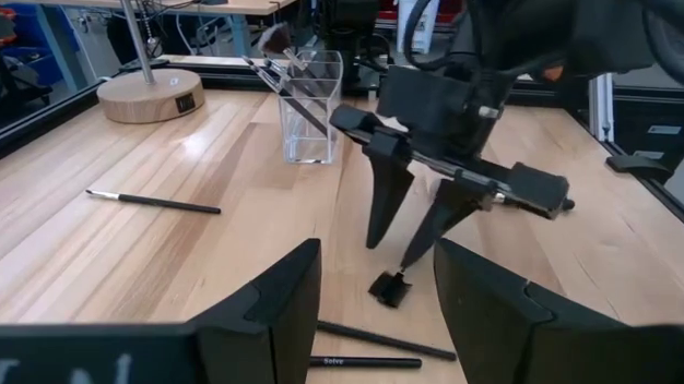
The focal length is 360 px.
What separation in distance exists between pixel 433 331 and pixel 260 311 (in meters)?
0.20

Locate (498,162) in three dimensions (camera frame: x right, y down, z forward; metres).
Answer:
(0.188, -0.036, 0.421)

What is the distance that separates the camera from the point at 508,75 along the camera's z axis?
0.23 m

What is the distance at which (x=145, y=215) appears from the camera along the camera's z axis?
0.33 metres

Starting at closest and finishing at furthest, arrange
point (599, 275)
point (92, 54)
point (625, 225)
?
1. point (599, 275)
2. point (625, 225)
3. point (92, 54)

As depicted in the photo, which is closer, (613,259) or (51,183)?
(613,259)

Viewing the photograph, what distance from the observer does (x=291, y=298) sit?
6.9cm

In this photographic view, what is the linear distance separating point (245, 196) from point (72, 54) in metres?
2.73

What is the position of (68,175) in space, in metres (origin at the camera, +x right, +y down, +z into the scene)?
(-0.292, -0.018, 0.378)

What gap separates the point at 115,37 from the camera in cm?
244.0

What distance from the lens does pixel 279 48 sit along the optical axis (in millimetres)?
434

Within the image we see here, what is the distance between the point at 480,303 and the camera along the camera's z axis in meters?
0.07

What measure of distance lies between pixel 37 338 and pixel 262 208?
0.31 metres

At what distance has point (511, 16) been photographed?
8.43 inches

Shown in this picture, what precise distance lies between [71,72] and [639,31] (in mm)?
2936

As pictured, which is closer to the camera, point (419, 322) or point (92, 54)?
point (419, 322)

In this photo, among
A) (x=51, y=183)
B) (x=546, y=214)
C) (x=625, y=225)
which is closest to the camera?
(x=546, y=214)

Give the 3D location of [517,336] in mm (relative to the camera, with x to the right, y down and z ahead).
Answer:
(31, 26, 62)

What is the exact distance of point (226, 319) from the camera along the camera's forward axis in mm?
60

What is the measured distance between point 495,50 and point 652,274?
0.23 meters

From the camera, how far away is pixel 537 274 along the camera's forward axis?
27.8cm

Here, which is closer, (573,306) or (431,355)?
(573,306)

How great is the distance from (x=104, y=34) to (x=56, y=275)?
2986mm
